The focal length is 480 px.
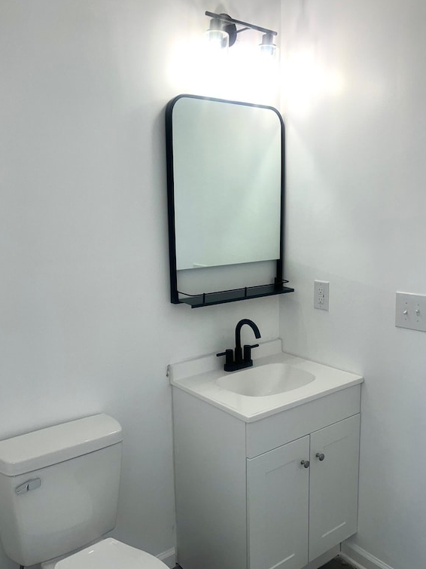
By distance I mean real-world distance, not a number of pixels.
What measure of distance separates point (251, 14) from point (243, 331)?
1.39 metres

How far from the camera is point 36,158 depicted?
158cm

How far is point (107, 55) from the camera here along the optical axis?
1700 millimetres

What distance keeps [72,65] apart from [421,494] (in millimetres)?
1991

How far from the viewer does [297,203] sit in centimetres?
219

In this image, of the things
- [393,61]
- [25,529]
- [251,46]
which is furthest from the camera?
[251,46]

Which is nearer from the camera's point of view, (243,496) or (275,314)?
(243,496)

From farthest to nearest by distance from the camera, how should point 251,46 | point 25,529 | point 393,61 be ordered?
point 251,46 → point 393,61 → point 25,529

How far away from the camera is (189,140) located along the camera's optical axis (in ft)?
6.24

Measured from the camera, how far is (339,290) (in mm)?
2034

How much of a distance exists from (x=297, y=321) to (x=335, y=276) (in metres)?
0.32

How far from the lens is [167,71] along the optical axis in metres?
1.85

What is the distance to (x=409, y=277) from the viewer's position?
1759 mm

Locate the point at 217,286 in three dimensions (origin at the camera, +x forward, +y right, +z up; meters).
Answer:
(2.09, 0.02, -0.01)

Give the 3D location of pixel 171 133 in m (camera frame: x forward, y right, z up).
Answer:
(1.84, -0.16, 0.58)

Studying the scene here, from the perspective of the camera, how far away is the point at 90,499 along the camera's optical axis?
1.60 m

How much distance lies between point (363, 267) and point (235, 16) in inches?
46.5

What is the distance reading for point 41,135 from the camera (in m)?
1.59

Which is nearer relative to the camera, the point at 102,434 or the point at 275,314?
the point at 102,434

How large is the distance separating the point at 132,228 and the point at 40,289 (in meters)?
0.42

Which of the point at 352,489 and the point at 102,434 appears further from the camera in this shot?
the point at 352,489

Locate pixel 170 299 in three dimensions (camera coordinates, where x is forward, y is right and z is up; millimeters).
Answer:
(1953, -175, -62)

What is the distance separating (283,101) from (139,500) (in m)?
1.85
